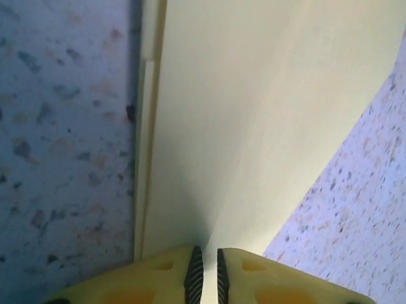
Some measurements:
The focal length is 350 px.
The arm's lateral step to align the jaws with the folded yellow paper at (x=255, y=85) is 0.01 metres to the right.
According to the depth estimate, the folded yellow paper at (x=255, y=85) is 0.09 metres from the camera.
